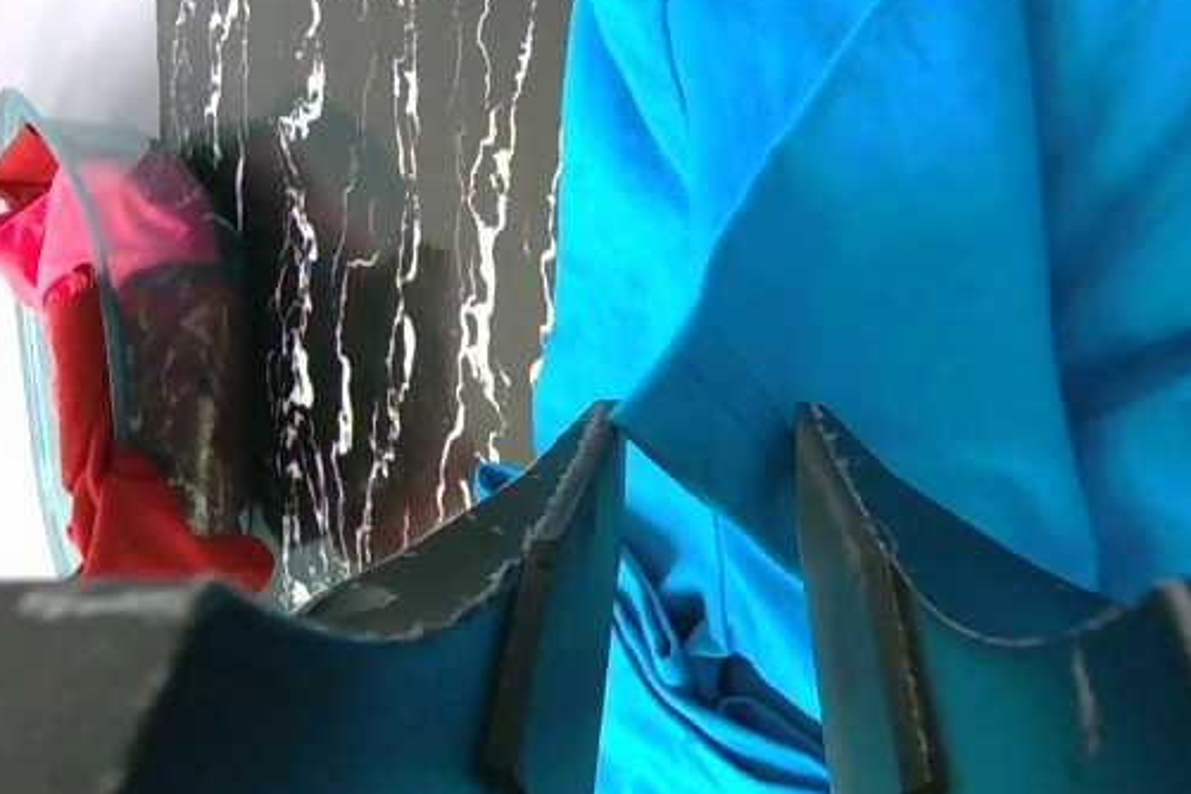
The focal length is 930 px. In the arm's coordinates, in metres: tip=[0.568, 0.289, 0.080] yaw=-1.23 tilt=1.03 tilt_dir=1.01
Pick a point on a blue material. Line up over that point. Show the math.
Blue material: at (1018, 72)
Where the gripper would land: (706, 419)
Gap right in the picture ~ 0.028 m
Gap up in the picture ~ 0.056 m
Picture right, in the arm's axes = (cos(yaw), sin(yaw)) = (cos(-1.23), sin(-1.23)) = (0.334, -0.942)
Picture up, in the arm's axes = (-sin(yaw), cos(yaw)) = (0.942, 0.334)
Move = gap right * picture right + gap up * picture up = 0.028 * (0.334, -0.942) + 0.056 * (0.942, 0.334) = (0.062, -0.008) m
New position = tip + move = (0.568, 0.289) + (0.062, -0.008) = (0.630, 0.281) m
Length of the move = sqrt(0.062**2 + (-0.008)**2) = 0.063 m
Lined up before the move (within 0.02 m)? 0.063 >= 0.02, so no
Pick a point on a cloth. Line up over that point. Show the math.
Cloth: at (129, 531)
Where the gripper would land: (706, 419)
Gap right in the picture ~ -0.384 m
Gap up in the picture ~ -0.124 m
Picture right, in the arm's axes = (cos(yaw), sin(yaw)) = (cos(-1.23), sin(-1.23)) = (0.334, -0.942)
Picture up, in the arm's axes = (-sin(yaw), cos(yaw)) = (0.942, 0.334)
Move = gap right * picture right + gap up * picture up = -0.384 * (0.334, -0.942) + (-0.124) * (0.942, 0.334) = (-0.245, 0.320) m
New position = tip + move = (0.568, 0.289) + (-0.245, 0.320) = (0.323, 0.609) m
Length of the move = sqrt((-0.245)**2 + 0.320**2) = 0.403 m
Lined up before the move (within 0.02 m)? 0.403 >= 0.02, so no
